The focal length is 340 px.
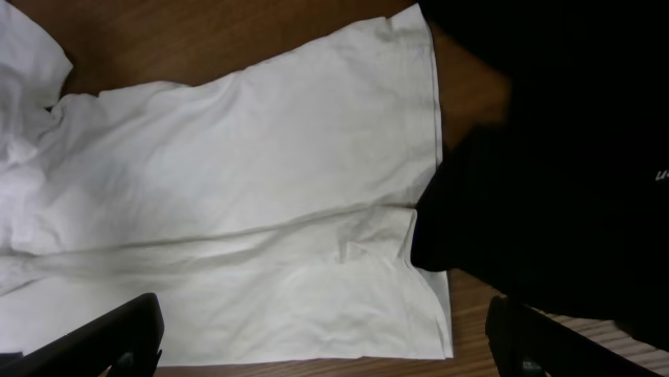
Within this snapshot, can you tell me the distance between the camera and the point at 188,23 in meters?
0.354

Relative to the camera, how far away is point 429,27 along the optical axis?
30.9 centimetres

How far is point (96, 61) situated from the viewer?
14.85 inches

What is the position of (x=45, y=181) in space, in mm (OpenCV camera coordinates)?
(-340, -7, 399)

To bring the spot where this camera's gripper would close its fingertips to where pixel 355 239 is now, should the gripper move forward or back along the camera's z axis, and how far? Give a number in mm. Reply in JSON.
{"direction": "forward", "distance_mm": 237}

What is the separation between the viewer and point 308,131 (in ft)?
1.100

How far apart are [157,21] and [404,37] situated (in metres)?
0.261

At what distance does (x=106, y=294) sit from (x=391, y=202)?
34.3cm

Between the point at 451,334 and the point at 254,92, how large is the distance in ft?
0.995

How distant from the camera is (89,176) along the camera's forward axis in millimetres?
386

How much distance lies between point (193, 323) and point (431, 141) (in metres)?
0.314

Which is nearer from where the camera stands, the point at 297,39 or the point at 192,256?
the point at 297,39

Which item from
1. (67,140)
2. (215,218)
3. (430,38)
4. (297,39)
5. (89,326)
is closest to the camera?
(89,326)

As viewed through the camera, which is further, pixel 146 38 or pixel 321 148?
pixel 146 38

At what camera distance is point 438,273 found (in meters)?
0.318

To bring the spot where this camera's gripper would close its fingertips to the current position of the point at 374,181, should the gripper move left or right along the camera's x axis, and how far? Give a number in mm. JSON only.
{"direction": "right", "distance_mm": 42}

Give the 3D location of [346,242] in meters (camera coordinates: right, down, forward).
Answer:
(0.015, 0.054, 0.333)

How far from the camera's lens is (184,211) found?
14.37 inches

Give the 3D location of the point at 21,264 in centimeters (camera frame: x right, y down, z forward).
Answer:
(-37.9, 9.4, 41.1)

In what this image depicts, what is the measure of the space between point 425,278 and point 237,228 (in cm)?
19.5

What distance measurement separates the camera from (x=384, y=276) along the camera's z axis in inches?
12.91

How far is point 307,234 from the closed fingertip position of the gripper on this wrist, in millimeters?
247

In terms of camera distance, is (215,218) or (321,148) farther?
(215,218)

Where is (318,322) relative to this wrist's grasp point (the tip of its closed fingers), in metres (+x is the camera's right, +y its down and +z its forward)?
(-0.013, 0.101, 0.247)

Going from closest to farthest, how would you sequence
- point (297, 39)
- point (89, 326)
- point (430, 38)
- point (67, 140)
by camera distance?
point (89, 326) < point (430, 38) < point (297, 39) < point (67, 140)

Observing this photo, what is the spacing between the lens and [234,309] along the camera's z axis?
359 millimetres

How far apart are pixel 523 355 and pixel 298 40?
1.060ft
